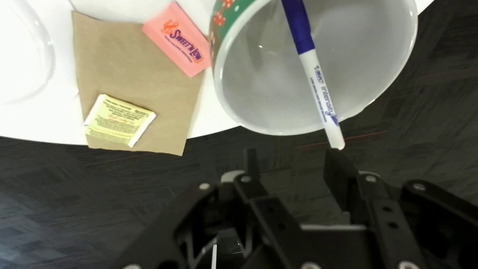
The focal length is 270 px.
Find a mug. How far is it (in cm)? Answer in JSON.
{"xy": [364, 29], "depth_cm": 18.6}
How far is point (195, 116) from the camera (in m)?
0.308
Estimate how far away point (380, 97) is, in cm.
153.6
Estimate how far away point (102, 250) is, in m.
2.651
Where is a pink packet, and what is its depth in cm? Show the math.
Position in the image: (170, 29)
Edge pixels: (158, 15), (203, 69)
Span in pixels = √((203 − 158)² + (69 − 15)²) = 70 px
Real span ≈ 5.9 cm
Distance = focal length × real span / span in pixels = 270 × 5.9 / 70 = 22.8 cm
